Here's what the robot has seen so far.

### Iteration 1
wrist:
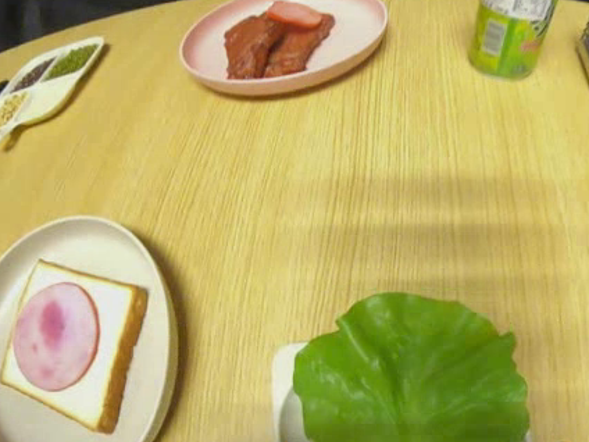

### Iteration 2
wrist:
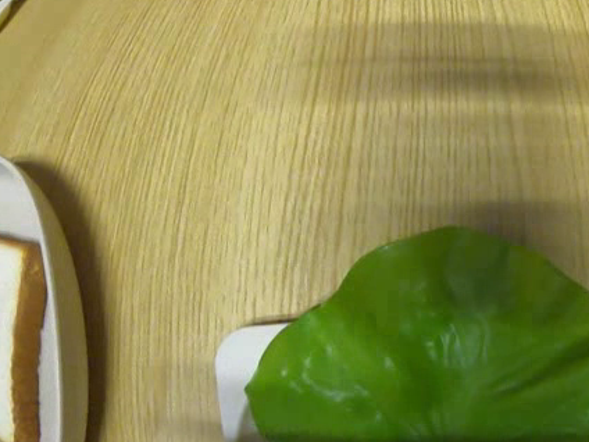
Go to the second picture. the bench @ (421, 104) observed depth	7.2 inches.
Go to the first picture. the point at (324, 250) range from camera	11.8 inches.
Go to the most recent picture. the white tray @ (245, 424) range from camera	5.9 inches.
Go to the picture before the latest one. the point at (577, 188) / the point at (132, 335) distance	13.1 inches.
